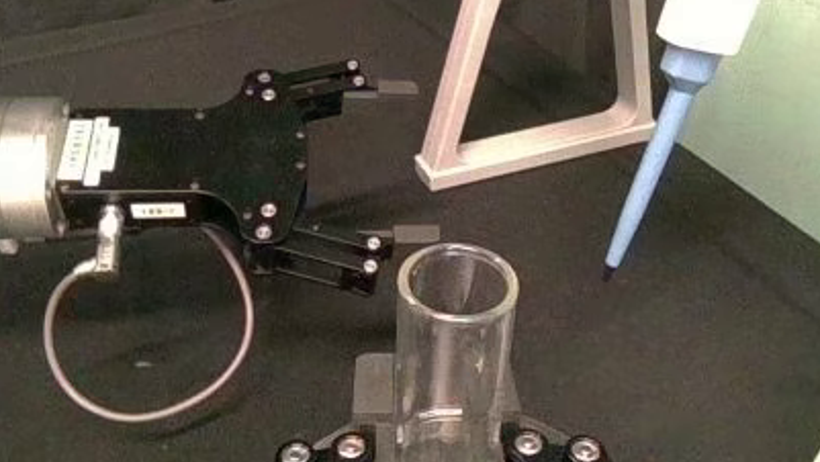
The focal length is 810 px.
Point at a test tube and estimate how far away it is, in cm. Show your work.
Position in the image: (457, 287)
Opposite edges: (396, 390), (500, 393)
Size in pixels = sqrt((500 - 396)**2 + (393 - 390)**2) = 104 px
Real size ~ 1.8 cm
Depth = focal length * real size / size in pixels = 810 * 1.8 / 104 = 14.0 cm
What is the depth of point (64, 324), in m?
0.400
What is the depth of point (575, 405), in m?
0.363
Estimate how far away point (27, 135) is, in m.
0.305
